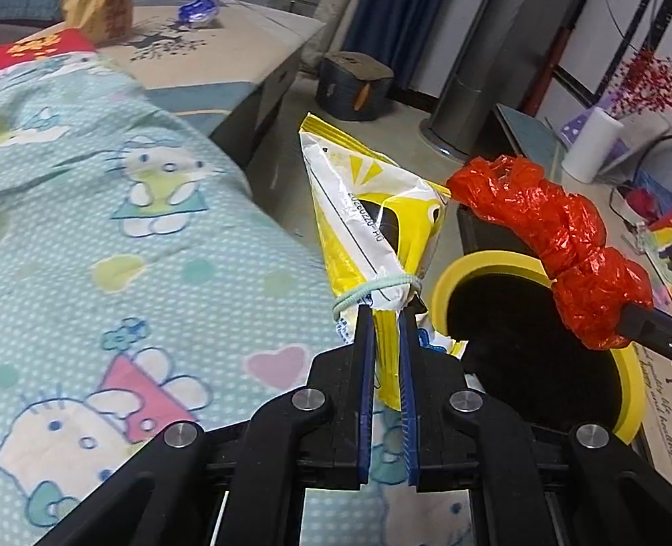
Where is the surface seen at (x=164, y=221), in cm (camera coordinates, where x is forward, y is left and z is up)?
(26.4, 11.8, 3.2)

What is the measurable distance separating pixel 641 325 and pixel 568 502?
161 millimetres

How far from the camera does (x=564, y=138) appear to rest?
1.095 meters

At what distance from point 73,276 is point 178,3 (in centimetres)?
134.5

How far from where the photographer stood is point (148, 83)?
0.691m

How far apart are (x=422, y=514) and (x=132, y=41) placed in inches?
42.71

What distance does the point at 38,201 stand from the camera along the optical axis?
0.749ft

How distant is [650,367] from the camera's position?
19.31 inches

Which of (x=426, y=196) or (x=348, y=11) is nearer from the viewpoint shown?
(x=426, y=196)

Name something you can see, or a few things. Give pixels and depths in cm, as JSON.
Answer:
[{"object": "red bag", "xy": [557, 240], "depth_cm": 19.2}, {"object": "cartoon-cat blanket", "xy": [54, 247], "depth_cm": 22.2}]

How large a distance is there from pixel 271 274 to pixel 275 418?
19.6cm

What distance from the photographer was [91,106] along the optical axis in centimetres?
31.0

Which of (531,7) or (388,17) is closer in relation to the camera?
(531,7)

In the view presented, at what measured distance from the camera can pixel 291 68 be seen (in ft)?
4.240

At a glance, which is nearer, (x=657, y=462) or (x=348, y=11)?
(x=657, y=462)

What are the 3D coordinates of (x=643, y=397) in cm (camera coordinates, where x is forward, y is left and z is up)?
(33.6, -32.1, -14.9)

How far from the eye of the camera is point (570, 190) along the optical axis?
860mm

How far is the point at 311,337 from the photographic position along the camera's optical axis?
0.240 metres
